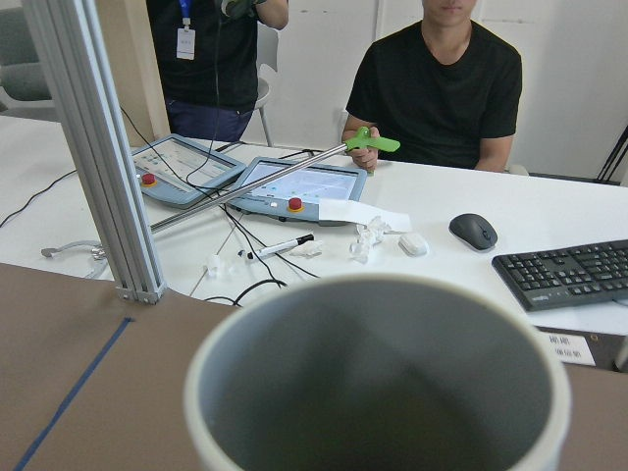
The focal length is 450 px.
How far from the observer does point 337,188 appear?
105.6 cm

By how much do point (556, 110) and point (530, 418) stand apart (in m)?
2.497

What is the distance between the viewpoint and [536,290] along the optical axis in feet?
2.645

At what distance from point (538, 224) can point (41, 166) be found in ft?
4.074

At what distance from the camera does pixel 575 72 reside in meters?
2.108

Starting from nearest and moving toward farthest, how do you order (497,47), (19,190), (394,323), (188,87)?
(394,323) < (19,190) < (497,47) < (188,87)

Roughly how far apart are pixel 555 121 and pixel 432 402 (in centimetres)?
249.5

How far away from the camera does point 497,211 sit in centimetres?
103.3

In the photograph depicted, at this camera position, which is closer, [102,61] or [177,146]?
[102,61]

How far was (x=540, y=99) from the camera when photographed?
7.268 ft

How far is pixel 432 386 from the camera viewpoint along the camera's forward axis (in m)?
0.138

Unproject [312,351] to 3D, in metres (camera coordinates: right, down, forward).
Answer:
(-0.001, 0.036, 0.140)

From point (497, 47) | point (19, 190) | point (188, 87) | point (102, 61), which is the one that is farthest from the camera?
point (188, 87)

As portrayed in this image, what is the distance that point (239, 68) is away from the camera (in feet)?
4.869

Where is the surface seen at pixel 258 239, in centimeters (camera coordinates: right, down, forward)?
(-11.8, 1.2, 94.4)

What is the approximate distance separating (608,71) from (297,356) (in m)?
2.491

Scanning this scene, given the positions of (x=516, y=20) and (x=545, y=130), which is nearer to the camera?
(x=516, y=20)

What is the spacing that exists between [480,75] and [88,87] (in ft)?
3.463

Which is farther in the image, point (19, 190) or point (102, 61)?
point (19, 190)

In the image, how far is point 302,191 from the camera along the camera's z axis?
1044 mm

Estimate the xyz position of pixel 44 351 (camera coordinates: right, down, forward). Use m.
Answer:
(-0.357, 0.155, 0.597)

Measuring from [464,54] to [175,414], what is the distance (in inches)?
44.76

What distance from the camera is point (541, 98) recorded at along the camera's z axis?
2.211 metres
